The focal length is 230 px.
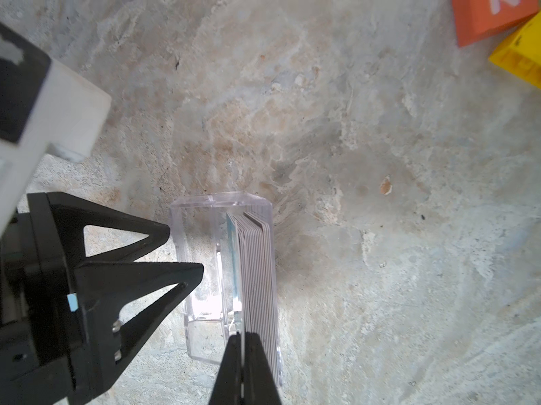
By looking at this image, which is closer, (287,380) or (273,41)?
(273,41)

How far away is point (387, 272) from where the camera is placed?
0.607 ft

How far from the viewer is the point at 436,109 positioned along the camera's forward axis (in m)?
0.172

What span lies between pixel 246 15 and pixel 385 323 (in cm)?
24.6

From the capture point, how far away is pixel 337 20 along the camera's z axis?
171 millimetres

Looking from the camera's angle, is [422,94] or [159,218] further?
[159,218]

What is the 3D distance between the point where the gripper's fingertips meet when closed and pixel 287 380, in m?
0.147

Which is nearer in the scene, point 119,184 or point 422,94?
point 422,94

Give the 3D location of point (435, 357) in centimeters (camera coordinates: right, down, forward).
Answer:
(12.8, 11.4, 18.9)

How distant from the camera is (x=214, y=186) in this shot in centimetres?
18.8

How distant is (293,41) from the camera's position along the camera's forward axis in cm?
17.4

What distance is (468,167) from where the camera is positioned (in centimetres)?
17.4

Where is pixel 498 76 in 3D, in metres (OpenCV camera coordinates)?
(0.143, -0.074, 0.167)

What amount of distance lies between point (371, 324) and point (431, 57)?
0.605ft

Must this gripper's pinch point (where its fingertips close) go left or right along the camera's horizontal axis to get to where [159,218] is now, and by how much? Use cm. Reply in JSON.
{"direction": "left", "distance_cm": 9.0}

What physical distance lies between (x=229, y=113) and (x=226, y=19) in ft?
0.207

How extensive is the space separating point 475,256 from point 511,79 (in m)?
0.110

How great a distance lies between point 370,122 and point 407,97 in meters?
0.027

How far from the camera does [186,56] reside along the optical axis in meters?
0.180

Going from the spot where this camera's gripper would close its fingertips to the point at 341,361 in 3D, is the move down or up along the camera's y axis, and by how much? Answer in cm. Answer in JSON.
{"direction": "down", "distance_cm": 7.2}

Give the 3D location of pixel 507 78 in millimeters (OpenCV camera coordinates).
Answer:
(148, -73, 167)

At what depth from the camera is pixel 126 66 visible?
18.3 cm

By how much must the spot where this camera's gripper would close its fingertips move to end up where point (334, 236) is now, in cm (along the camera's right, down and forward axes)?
(5.9, -3.0, 9.3)

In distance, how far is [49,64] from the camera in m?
0.070

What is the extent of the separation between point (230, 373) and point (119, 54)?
0.759 ft
